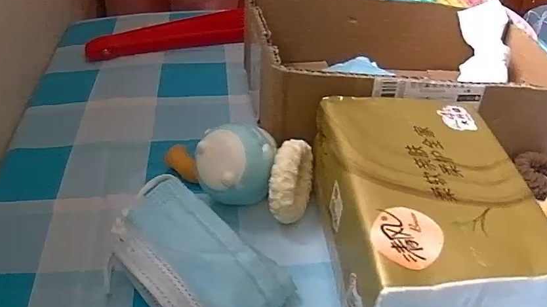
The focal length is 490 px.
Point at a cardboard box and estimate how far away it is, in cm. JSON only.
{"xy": [288, 91], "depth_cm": 26.6}
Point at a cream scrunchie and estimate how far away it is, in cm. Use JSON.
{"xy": [292, 181], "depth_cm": 25.1}
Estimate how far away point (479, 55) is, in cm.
33.9
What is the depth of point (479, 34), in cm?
34.4
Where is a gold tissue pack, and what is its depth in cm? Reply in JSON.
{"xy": [426, 216], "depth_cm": 19.1}
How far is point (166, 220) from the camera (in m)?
0.23
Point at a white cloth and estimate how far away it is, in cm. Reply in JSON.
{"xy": [485, 46], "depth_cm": 33.6}
